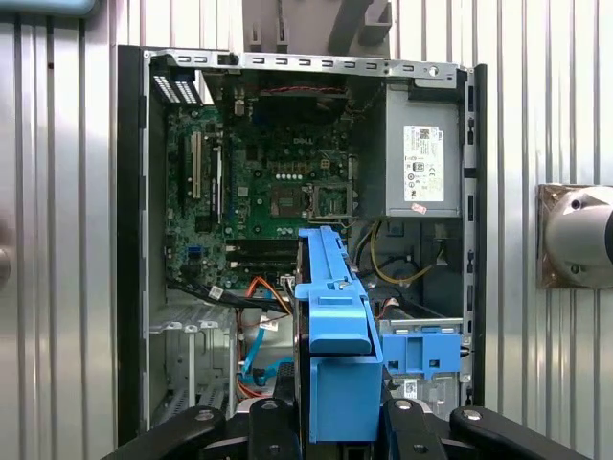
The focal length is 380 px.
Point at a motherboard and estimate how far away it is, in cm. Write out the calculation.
Location: (247, 182)
Edges: (167, 196), (354, 200)
Span in the image = sqrt((354 - 167)^2 + (200 - 196)^2) = 187 px
True span: about 24.6 cm
Distance from the camera = focal length * true span / span in the image = 380 * 24.6 / 187 = 50.0 cm
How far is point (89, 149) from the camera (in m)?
0.512
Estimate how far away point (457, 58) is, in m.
0.563
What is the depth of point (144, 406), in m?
0.354
